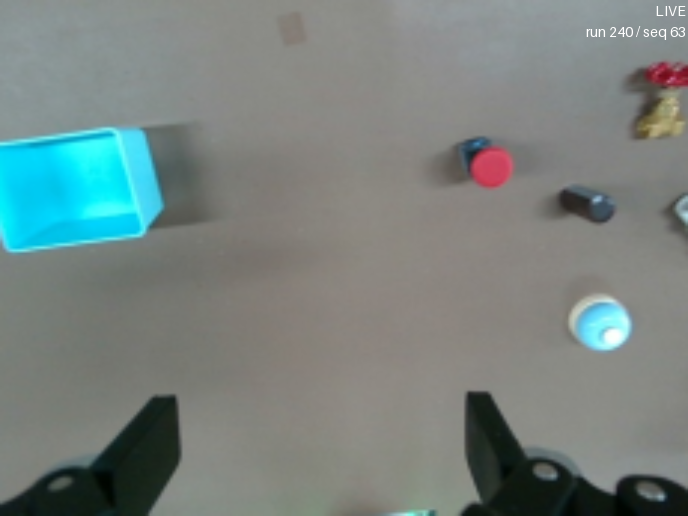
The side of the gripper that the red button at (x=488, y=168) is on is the right.
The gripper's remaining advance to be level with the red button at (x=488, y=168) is 11.6 inches.
